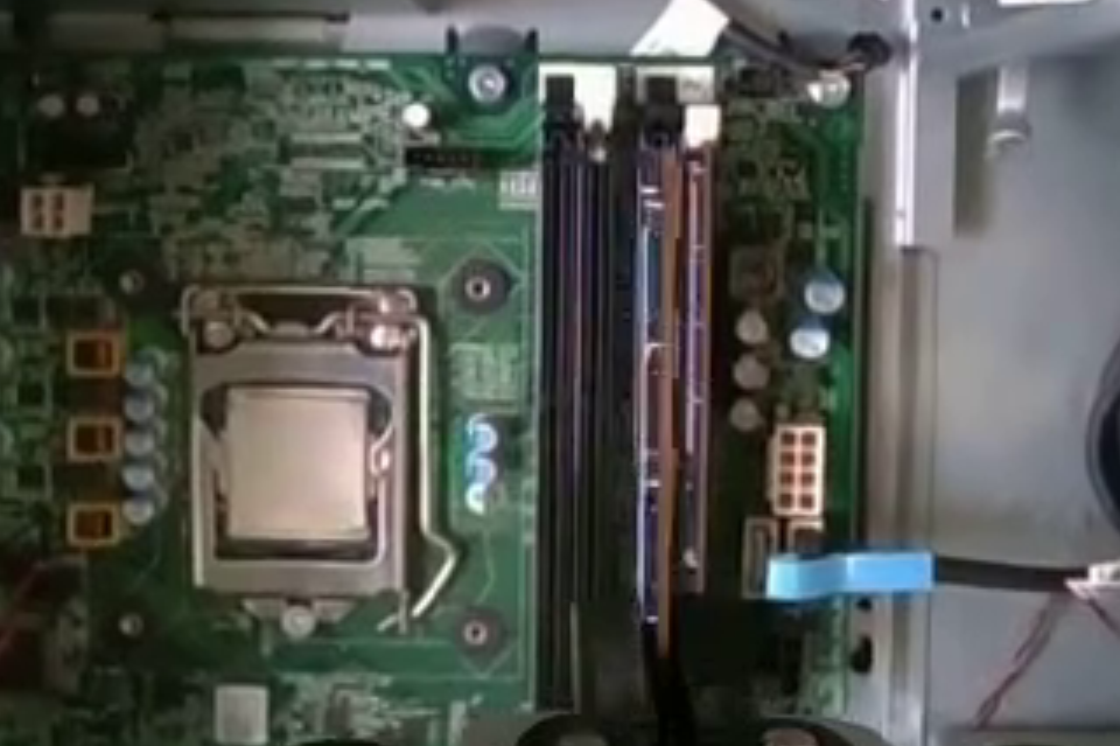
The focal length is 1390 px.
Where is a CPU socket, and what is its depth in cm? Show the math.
Position in the image: (309, 376)
Endpoints: (305, 289), (312, 601)
Size in pixels = √((312 - 305)² + (601 - 289)²) = 312 px
Real size ≈ 6.7 cm
Depth = focal length · real size / size in pixels = 1390 · 6.7 / 312 = 29.8 cm
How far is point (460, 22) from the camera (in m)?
0.303
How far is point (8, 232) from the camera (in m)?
0.295
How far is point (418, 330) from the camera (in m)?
0.295
